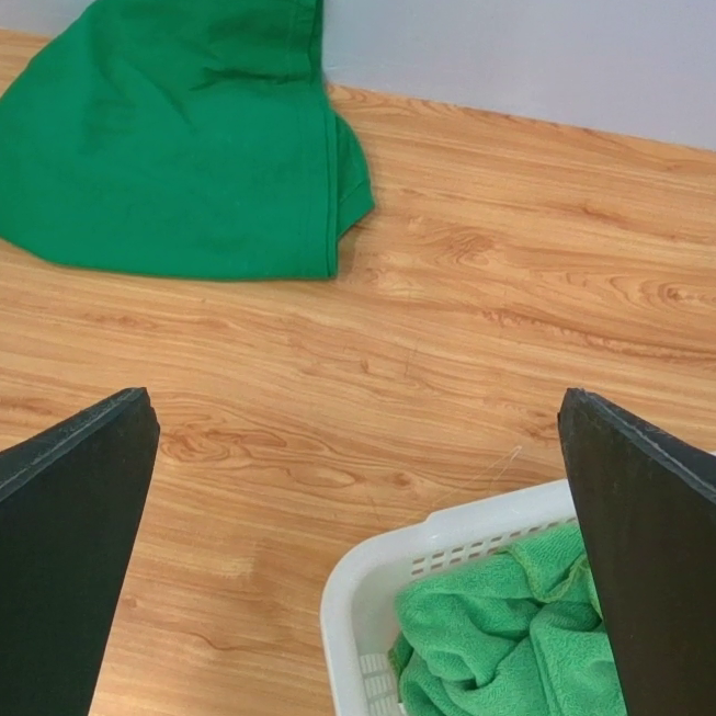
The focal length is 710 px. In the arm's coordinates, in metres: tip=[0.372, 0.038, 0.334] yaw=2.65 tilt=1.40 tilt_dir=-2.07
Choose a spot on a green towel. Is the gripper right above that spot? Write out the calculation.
Green towel: at (510, 641)
Spot straight below the gripper: (340, 584)
Gap right in the picture ~ 0.087 m
Gap up in the picture ~ -0.020 m
Picture right, in the arm's axes = (cos(yaw), sin(yaw)) = (cos(2.65), sin(2.65)) = (-0.882, 0.472)
Picture up, in the arm's axes = (-sin(yaw), cos(yaw)) = (-0.472, -0.882)
Move = gap right * picture right + gap up * picture up = 0.087 * (-0.882, 0.472) + (-0.020) * (-0.472, -0.882) = (-0.067, 0.059) m
Target = tip + move = (0.372, 0.038) + (-0.067, 0.059) = (0.305, 0.097) m
Distance to move = sqrt((-0.067)**2 + 0.059**2) = 0.089 m
Lined up (within 0.02 m)? 0.089 >= 0.02, so no
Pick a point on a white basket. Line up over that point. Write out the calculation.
White basket: at (443, 550)
Spot straight below the gripper: (340, 584)
Gap right in the picture ~ 0.051 m
Gap up in the picture ~ 0.018 m
Picture right, in the arm's axes = (cos(yaw), sin(yaw)) = (cos(2.65), sin(2.65)) = (-0.882, 0.472)
Picture up, in the arm's axes = (-sin(yaw), cos(yaw)) = (-0.472, -0.882)
Move = gap right * picture right + gap up * picture up = 0.051 * (-0.882, 0.472) + 0.018 * (-0.472, -0.882) = (-0.053, 0.008) m
Target = tip + move = (0.372, 0.038) + (-0.053, 0.008) = (0.319, 0.046) m
Distance to move = sqrt((-0.053)**2 + 0.008**2) = 0.054 m
Already lined up (within 0.02 m)? 0.054 >= 0.02, so no
